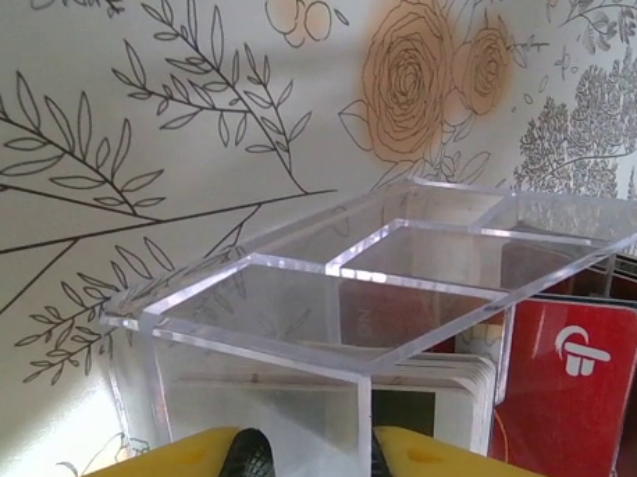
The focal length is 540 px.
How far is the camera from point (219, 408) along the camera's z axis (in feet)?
0.297

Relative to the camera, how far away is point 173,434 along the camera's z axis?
92 mm

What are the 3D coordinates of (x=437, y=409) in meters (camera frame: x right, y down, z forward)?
(0.021, 0.031, 0.097)

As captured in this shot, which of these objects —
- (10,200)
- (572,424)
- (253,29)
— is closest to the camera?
(10,200)

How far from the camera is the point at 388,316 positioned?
0.313ft

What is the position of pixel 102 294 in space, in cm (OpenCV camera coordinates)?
(-3.8, 1.0, 9.4)

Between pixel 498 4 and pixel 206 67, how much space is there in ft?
0.364

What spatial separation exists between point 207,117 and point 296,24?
0.029 meters

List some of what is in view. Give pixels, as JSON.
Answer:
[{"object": "clear plastic box", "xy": [402, 253]}]

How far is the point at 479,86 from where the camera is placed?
6.77 inches

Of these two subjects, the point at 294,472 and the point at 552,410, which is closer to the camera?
the point at 294,472

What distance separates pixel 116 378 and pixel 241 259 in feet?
0.110

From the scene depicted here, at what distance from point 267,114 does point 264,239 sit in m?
0.026

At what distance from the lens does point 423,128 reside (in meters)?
0.155

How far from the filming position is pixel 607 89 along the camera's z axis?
258 mm

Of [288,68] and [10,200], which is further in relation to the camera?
[288,68]

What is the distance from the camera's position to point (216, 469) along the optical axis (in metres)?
0.072

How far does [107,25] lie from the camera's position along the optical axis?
0.084 metres
